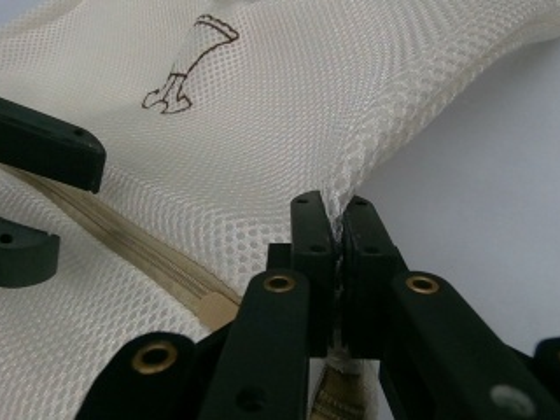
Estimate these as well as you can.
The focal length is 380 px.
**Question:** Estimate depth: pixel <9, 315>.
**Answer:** Around 0.137 m.

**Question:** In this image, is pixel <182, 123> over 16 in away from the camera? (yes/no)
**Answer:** No

